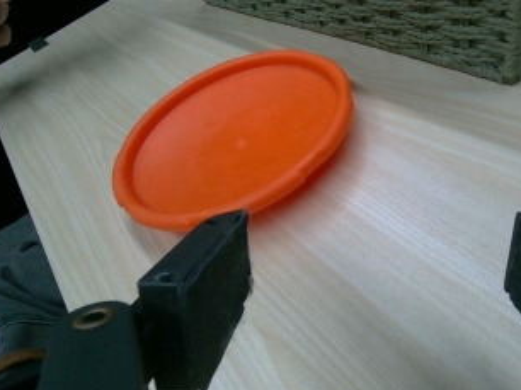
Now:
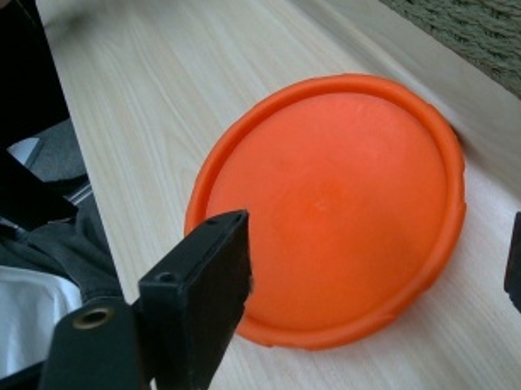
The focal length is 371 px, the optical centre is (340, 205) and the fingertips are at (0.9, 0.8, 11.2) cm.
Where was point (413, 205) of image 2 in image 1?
[314, 120]
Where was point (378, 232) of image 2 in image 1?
[289, 146]
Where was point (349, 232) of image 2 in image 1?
[265, 154]
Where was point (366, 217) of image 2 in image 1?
[279, 140]
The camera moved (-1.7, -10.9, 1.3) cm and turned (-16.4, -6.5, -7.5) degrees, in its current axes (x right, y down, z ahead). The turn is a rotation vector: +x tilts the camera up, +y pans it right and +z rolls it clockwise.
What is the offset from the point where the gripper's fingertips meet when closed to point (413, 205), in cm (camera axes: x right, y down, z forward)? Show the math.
Same point in image 1: (314, 120)
Lens distortion: small
Corrected for the turn = (314, 120) rotated by (16.4, 6.5, 7.5) degrees = (376, -3)
Disparity in y = -3 - 205 = -208 px
Pixels from centre = -3 - 205 = -208 px
Depth = (focal length * move down - pixels from centre * move ahead) / disparity = (371 * (-10.9) - (-208) * 1.3) / (-208) = (-4043.9 - (-270.4)) / (-208) = -3773.5 / (-208) = 18.1 cm
Right of the camera = (x - centre x) * depth / focal length = (413 - 340) * 18.1 / 371 = 3.6 cm
Down from the camera = (y - centre y) * depth / focal length = (205 - 205) * 18.1 / 371 = 0.0 cm
Offset = (right, down, depth) - fingertips = (3.6, 0.0, 18.1) - (0.9, 0.8, 11.2) = (2.7, -0.8, 6.9) cm
Between the fingers? no
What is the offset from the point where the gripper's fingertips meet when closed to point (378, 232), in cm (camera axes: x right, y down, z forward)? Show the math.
Same point in image 1: (289, 146)
Lens distortion: small
Corrected for the turn = (289, 146) rotated by (16.4, 6.5, 7.5) degrees = (345, 26)
Disparity in y = 26 - 232 = -206 px
Pixels from centre = 26 - 205 = -179 px
Depth = (focal length * move down - pixels from centre * move ahead) / disparity = (371 * (-10.9) - (-179) * 1.3) / (-206) = (-4043.9 - (-232.7)) / (-206) = -3811.2 / (-206) = 18.5 cm
Right of the camera = (x - centre x) * depth / focal length = (378 - 340) * 18.5 / 371 = 1.9 cm
Down from the camera = (y - centre y) * depth / focal length = (232 - 205) * 18.5 / 371 = 1.3 cm
Offset = (right, down, depth) - fingertips = (1.9, 1.3, 18.5) - (0.9, 0.8, 11.2) = (1.0, 0.5, 7.3) cm
Between the fingers? no
